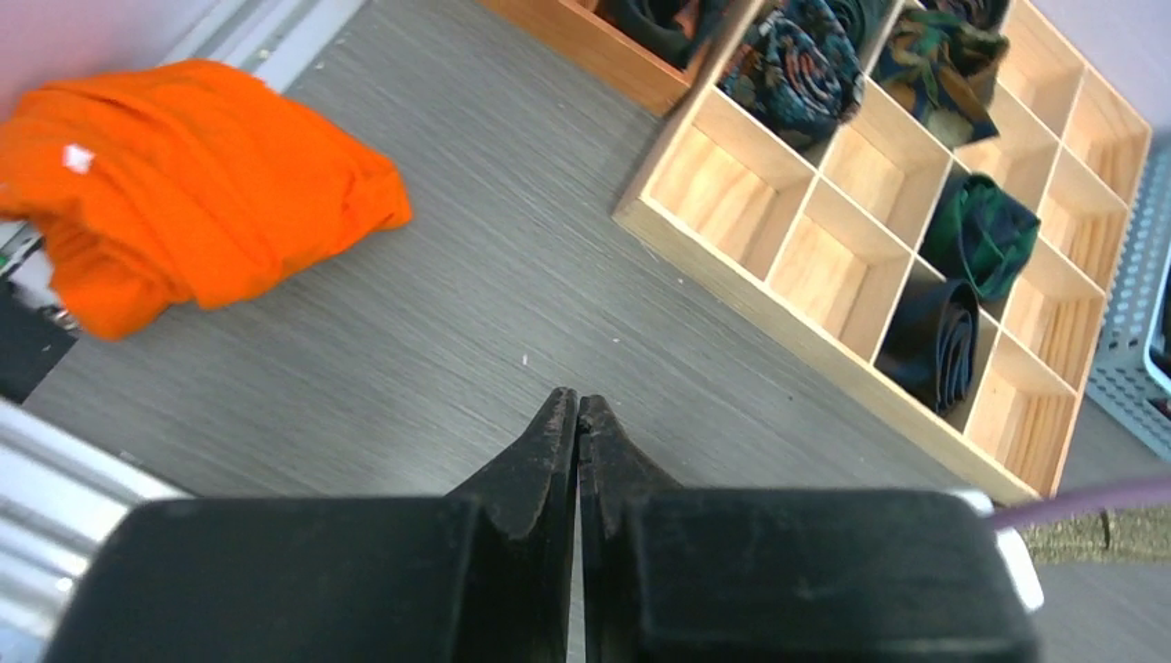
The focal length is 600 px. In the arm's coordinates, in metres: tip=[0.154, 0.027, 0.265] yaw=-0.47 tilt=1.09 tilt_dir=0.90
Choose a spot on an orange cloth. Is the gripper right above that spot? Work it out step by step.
Orange cloth: pixel (229, 189)
Where the gripper would land: (440, 429)
Gap right in the image ≈ -0.121 m
Gap up in the image ≈ 0.121 m
Image right, in the arm's axes = (cos(yaw), sin(yaw)) = (cos(-0.47), sin(-0.47)) = (0.892, -0.453)
Image up, in the arm's axes = (-sin(yaw), cos(yaw)) = (0.453, 0.892)
Move = gap right * image right + gap up * image up = -0.121 * (0.892, -0.453) + 0.121 * (0.453, 0.892) = (-0.053, 0.163) m
Goal = tip + move = (0.154, 0.027) + (-0.053, 0.163) = (0.101, 0.190) m
Distance to move = sqrt((-0.053)^2 + 0.163^2) = 0.171 m
Lined up (within 0.02 m)? 0.171 >= 0.02, so no
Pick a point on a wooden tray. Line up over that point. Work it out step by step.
Wooden tray: pixel (790, 228)
Where the gripper would land: (440, 429)
Gap right in the image ≈ 0.242 m
Gap up in the image ≈ 0.146 m
Image right, in the arm's axes = (cos(yaw), sin(yaw)) = (cos(-0.47), sin(-0.47)) = (0.892, -0.453)
Image up, in the arm's axes = (-sin(yaw), cos(yaw)) = (0.453, 0.892)
Move = gap right * image right + gap up * image up = 0.242 * (0.892, -0.453) + 0.146 * (0.453, 0.892) = (0.282, 0.021) m
Goal = tip + move = (0.154, 0.027) + (0.282, 0.021) = (0.436, 0.048) m
Distance to move = sqrt(0.282^2 + 0.021^2) = 0.283 m
Lined up before moving (within 0.02 m)? 0.283 >= 0.02, so no
